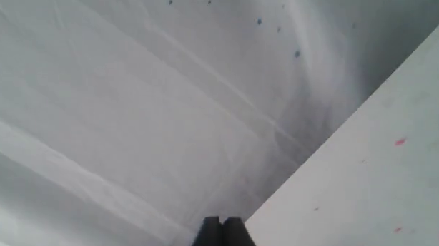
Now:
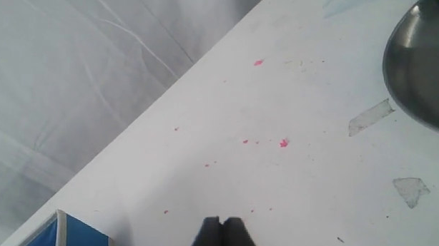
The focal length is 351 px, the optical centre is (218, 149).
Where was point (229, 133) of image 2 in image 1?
[382, 219]
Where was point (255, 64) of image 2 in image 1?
[396, 144]
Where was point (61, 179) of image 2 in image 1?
out of view
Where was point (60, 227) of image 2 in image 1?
out of view
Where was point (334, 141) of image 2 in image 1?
out of view
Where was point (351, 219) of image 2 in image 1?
out of view
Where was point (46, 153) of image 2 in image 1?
[193, 227]
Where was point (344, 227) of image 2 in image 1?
out of view
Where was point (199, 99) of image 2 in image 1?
[338, 179]
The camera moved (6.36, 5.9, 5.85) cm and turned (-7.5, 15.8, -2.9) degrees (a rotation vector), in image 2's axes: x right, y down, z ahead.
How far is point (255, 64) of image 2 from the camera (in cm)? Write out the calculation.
Same point in image 1: (396, 144)
Lens distortion: small
Corrected for the turn = (396, 144) rotated by (7.5, -15.8, 2.9) degrees = (289, 106)
Parallax in y = 106 - 64 = 42 px
Pixels from centre = 106 - 149 = -43 px
Depth = (focal length × move down - pixels from centre × move ahead) / parallax = (351 × 5.9 - (-43) × 5.85) / 42 = (2070.9 - (-251.55)) / 42 = 2322.45 / 42 = 55.3 cm
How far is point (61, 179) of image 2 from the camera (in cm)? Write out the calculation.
Same point in image 1: out of view, so can't triangulate
Depth by eye ≈ 76.9 cm
